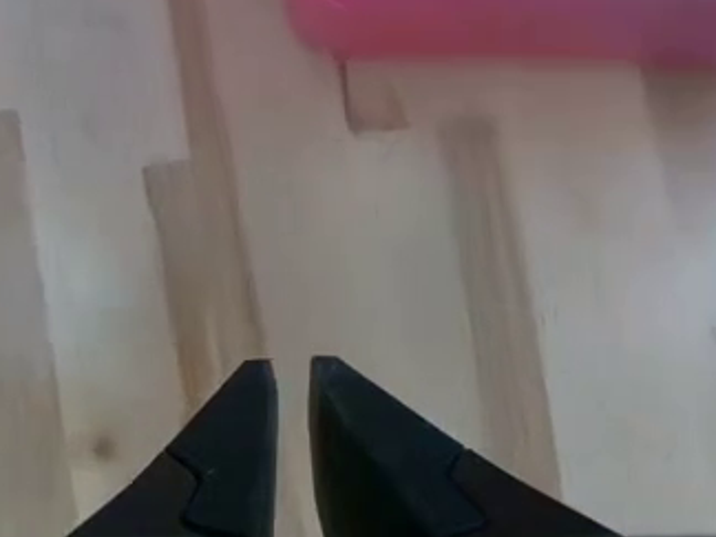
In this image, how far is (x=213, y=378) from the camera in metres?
0.188

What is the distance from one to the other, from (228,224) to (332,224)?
0.093ft

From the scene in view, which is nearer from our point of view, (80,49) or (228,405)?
(228,405)

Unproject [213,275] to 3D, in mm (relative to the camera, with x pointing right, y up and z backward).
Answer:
(-39, -2, -190)

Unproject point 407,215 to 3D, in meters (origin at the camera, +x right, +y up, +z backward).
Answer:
(0.013, 0.015, -0.203)

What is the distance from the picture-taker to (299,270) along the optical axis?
195 millimetres

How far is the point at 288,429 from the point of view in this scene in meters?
0.192

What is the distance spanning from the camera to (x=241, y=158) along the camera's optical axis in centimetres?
19.4

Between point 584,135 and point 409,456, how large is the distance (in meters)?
0.164

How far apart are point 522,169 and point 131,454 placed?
0.435 ft

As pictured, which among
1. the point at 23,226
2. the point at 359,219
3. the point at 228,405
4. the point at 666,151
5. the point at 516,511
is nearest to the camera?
the point at 516,511

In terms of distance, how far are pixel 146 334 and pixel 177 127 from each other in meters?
0.056

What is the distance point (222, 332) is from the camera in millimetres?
189

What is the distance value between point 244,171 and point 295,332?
46mm

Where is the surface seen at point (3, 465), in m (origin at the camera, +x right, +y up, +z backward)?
(-0.091, -0.051, -0.173)

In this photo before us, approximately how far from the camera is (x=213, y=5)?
19.5 centimetres

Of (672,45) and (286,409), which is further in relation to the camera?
(672,45)

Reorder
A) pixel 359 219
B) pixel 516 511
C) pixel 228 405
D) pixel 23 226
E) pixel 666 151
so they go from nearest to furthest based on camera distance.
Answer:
pixel 516 511, pixel 228 405, pixel 23 226, pixel 359 219, pixel 666 151

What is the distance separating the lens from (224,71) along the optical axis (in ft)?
0.637

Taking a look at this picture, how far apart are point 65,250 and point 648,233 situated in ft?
0.533

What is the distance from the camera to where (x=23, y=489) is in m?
0.174

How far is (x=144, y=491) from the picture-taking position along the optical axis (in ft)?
0.211
